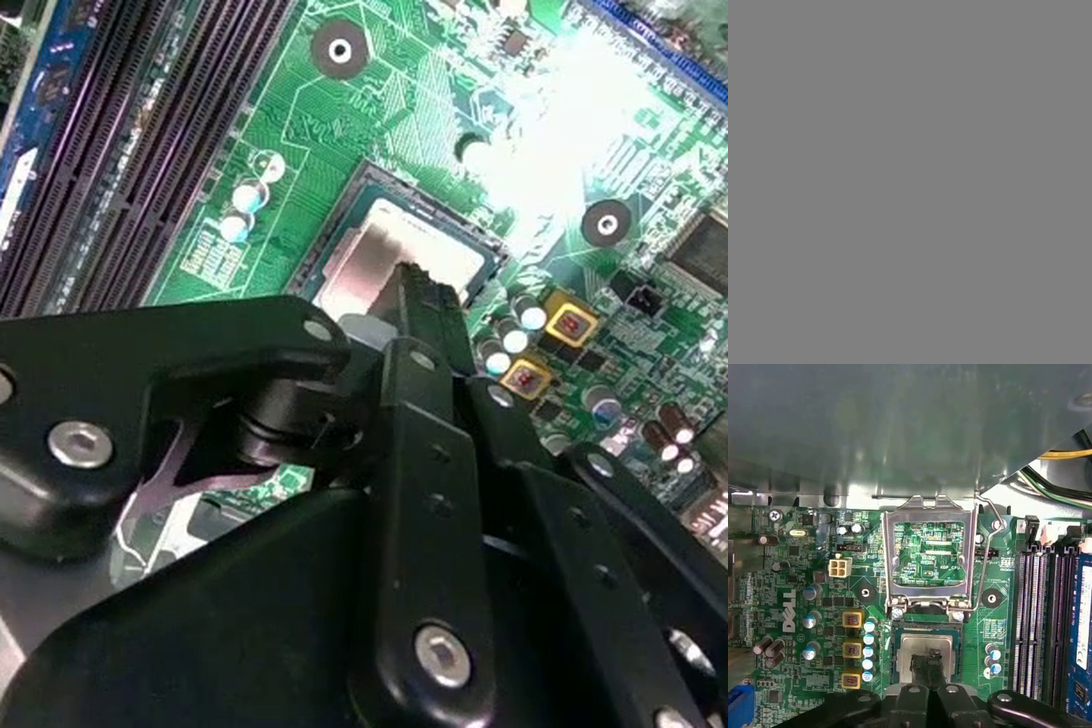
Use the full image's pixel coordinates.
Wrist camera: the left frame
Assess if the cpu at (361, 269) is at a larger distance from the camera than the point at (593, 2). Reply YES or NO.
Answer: YES.
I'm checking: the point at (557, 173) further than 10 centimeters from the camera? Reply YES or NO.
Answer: YES.
